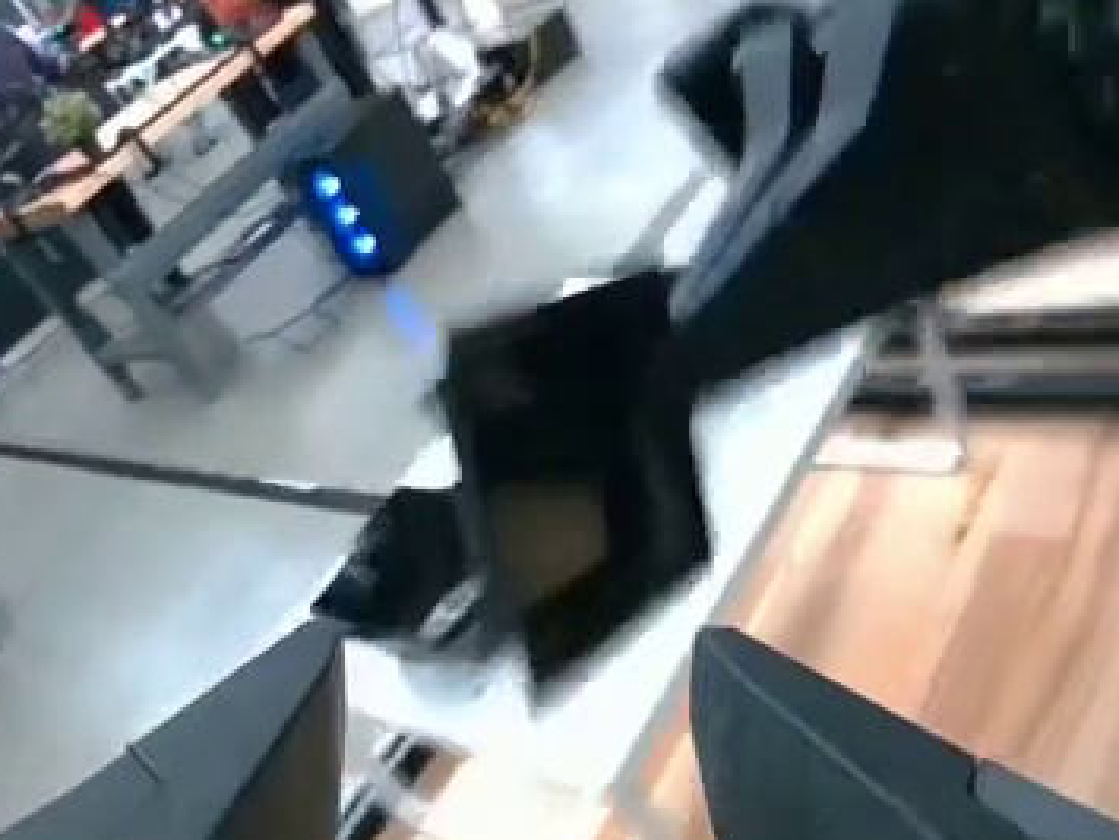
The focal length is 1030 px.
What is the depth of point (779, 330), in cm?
18.9
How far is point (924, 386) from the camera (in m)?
0.60
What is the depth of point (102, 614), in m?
2.80
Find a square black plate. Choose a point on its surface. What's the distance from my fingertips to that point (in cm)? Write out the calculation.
Where the fingertips would meet: at (537, 680), depth ≈ 11.0 cm
Square black plate: at (580, 491), depth ≈ 17.8 cm
Forward = object depth - fingertip depth = 17.8 - 11.0 = 6.8 cm
Right of the fingertips ≈ 1.4 cm
Down from the fingertips ≈ -2.1 cm
Straight-line distance = √(forward² + right² + down²) = √(6.8² + 1.4² + (-2.1)²) = 7.3 cm
